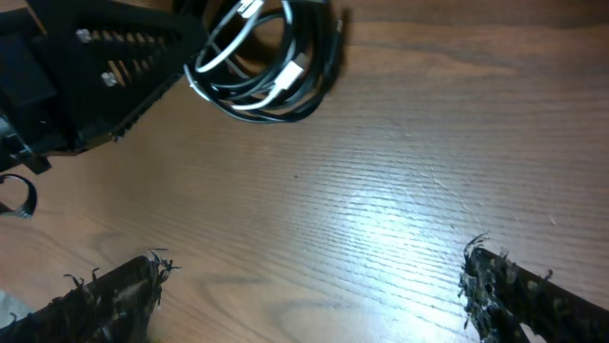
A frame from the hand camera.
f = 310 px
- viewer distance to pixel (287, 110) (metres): 0.208
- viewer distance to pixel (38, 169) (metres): 0.160
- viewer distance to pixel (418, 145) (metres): 0.195
